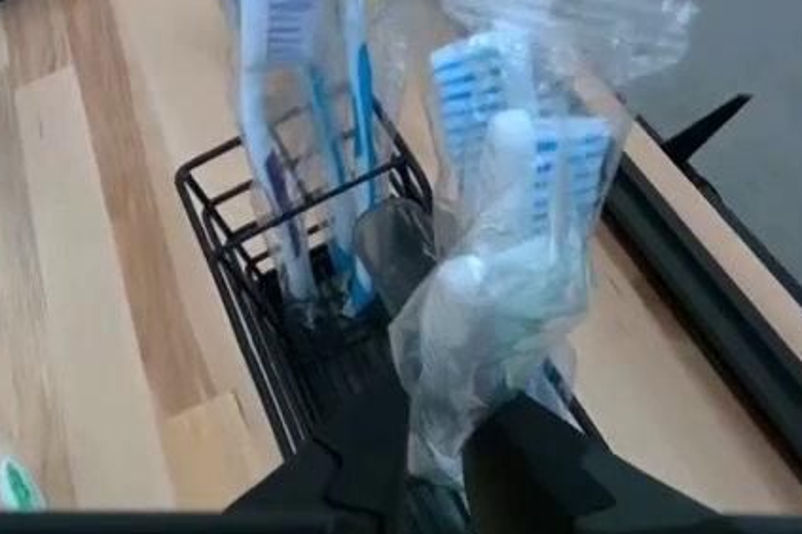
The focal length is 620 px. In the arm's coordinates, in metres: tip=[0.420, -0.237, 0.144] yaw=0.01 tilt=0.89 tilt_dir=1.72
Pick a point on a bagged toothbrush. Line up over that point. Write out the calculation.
Bagged toothbrush: pixel (528, 25)
Where the gripper would land: (433, 386)
Offset right in the image ≈ 0.019 m
Offset up in the image ≈ 0.039 m
Image right, in the arm's axes = (cos(yaw), sin(yaw)) = (cos(0.01), sin(0.01)) = (1.000, 0.010)
Image up, in the arm's axes = (-sin(yaw), cos(yaw)) = (-0.010, 1.000)
Move = offset right × image right + offset up × image up = 0.019 × (1.000, 0.010) + 0.039 × (-0.010, 1.000) = (0.019, 0.039) m
New position = tip + move = (0.420, -0.237) + (0.019, 0.039) = (0.439, -0.198) m
Length of the move = √(0.019² + 0.039²) = 0.043 m
Lined up before moving (within 0.02 m)? 0.043 ≥ 0.02, so no
